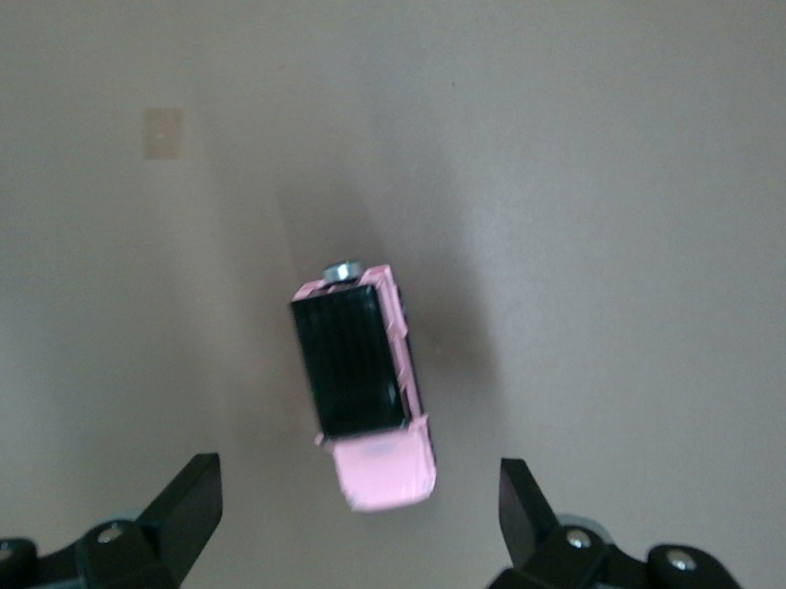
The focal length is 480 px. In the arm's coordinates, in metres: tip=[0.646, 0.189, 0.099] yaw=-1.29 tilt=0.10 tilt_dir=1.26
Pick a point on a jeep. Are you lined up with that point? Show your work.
Jeep: pixel (357, 369)
Spot straight below the gripper: (376, 433)
Gap right in the picture ~ -0.007 m
Gap up in the picture ~ 0.027 m
Picture right, in the arm's axes = (cos(yaw), sin(yaw)) = (cos(-1.29), sin(-1.29)) = (0.277, -0.961)
Picture up, in the arm's axes = (-sin(yaw), cos(yaw)) = (0.961, 0.277)
Move = gap right * picture right + gap up * picture up = -0.007 * (0.277, -0.961) + 0.027 * (0.961, 0.277) = (0.024, 0.014) m
Goal = tip + move = (0.646, 0.189) + (0.024, 0.014) = (0.670, 0.203) m
Length of the move = sqrt(0.024**2 + 0.014**2) = 0.028 m
Lined up (within 0.02 m)? 0.028 >= 0.02, so no
